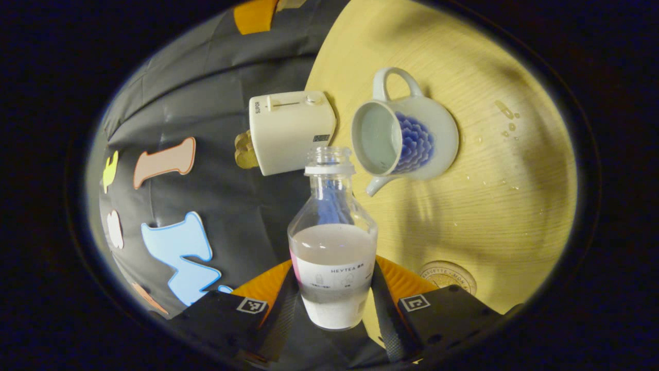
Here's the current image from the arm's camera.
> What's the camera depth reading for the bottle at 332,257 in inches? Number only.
3.3
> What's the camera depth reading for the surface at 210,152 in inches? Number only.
14.7
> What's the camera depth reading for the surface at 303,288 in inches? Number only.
3.8
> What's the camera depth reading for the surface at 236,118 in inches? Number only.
14.5
